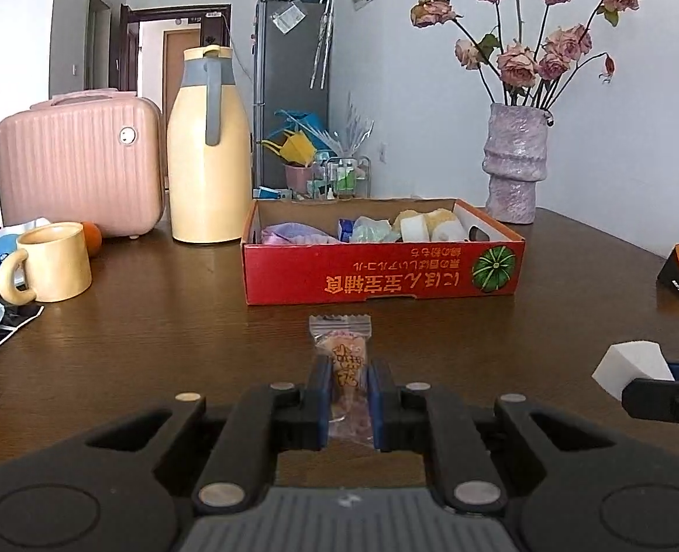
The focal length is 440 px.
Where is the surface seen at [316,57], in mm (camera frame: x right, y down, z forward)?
(-185, -1641, 3012)

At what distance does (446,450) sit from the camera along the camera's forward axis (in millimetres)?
70

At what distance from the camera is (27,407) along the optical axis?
0.284 metres

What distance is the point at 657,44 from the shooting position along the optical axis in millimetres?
590

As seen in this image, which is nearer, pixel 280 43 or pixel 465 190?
pixel 465 190

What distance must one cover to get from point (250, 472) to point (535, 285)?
55.6 centimetres

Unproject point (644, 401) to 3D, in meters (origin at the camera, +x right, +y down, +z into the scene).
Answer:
(0.135, 0.058, 0.154)

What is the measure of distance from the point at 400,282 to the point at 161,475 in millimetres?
435

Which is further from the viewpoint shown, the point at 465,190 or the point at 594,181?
the point at 465,190

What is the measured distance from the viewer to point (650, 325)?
0.432 meters

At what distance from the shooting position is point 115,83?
11.964 ft

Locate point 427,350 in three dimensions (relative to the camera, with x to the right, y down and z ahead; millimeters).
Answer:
(82, 70, 400)

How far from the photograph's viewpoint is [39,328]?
0.400 m

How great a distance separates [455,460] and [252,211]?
536 millimetres

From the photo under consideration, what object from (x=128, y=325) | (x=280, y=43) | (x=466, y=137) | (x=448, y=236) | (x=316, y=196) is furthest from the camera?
(x=280, y=43)

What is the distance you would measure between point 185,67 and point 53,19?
2.563 metres

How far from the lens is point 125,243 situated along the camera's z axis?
0.674 metres

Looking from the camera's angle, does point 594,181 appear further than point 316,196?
No

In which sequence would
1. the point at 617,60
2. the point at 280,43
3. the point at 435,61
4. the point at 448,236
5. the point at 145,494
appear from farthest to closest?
the point at 280,43 > the point at 435,61 > the point at 617,60 > the point at 448,236 > the point at 145,494

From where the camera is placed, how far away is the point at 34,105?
1.955 ft

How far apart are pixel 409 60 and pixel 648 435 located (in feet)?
6.057

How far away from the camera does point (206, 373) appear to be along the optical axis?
357mm

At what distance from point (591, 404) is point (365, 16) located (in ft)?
8.185
